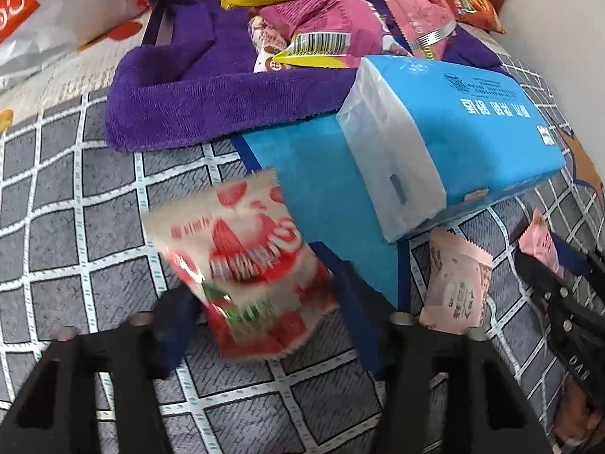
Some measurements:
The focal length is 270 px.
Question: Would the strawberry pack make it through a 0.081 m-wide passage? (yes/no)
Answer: Yes

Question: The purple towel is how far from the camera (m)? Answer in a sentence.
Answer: The range from the camera to the purple towel is 0.126 m.

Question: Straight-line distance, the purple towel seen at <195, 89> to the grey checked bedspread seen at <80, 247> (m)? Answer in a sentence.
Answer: Taking depth into account, the purple towel seen at <195, 89> and the grey checked bedspread seen at <80, 247> are 0.105 m apart.

